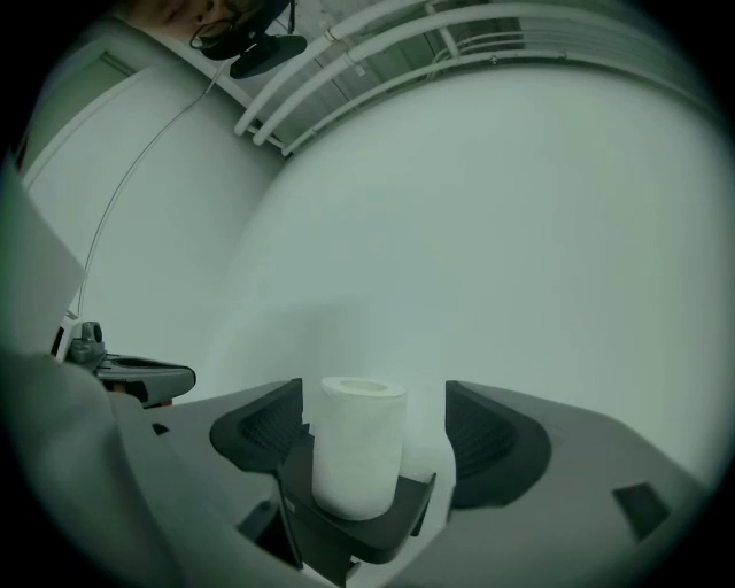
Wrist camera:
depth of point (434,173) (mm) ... 251
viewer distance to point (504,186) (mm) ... 176
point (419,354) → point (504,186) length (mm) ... 243
